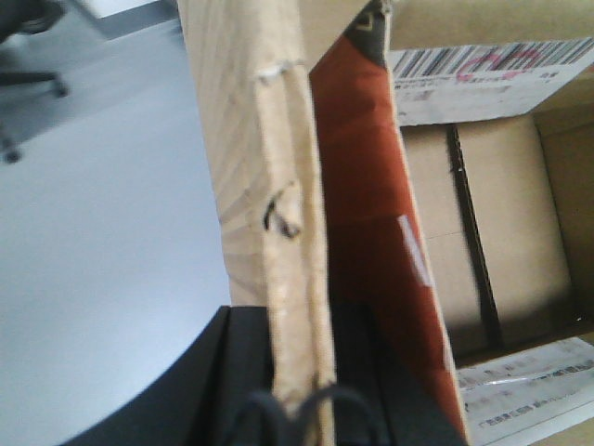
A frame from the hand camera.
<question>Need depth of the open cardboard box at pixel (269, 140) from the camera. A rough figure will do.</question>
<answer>From the viewpoint of this photo, the open cardboard box at pixel (269, 140) is 8 cm away.</answer>
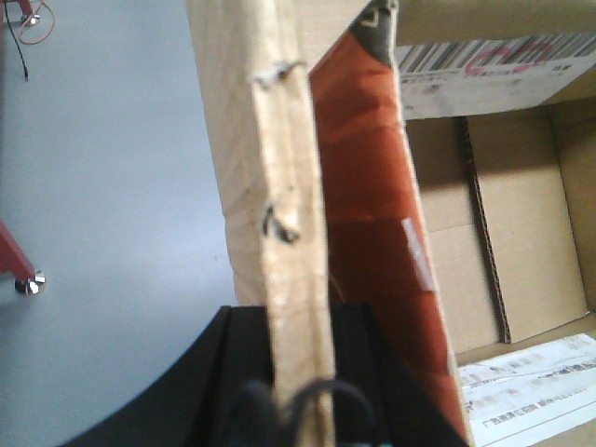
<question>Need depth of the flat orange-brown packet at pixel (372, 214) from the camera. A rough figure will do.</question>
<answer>From the viewpoint of this photo, the flat orange-brown packet at pixel (372, 214) is 14 cm away.</answer>
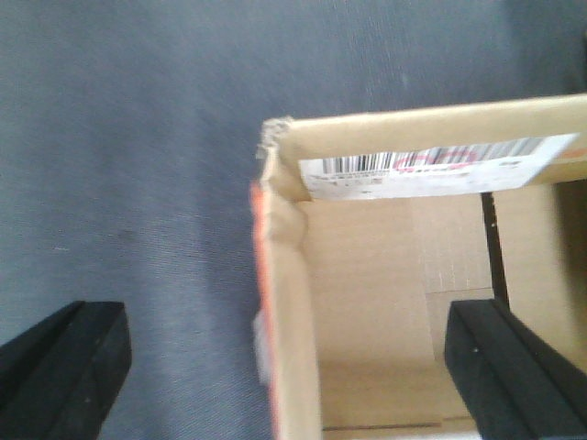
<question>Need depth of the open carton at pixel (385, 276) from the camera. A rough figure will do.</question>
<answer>From the viewpoint of this photo, the open carton at pixel (385, 276) is 30 cm away.</answer>
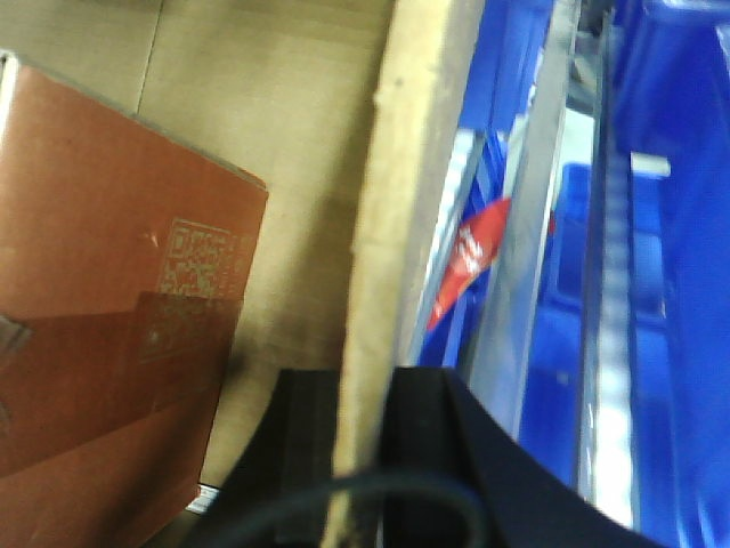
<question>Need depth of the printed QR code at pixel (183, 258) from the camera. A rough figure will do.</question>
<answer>From the viewpoint of this photo, the printed QR code at pixel (183, 258) is 22 cm away.</answer>
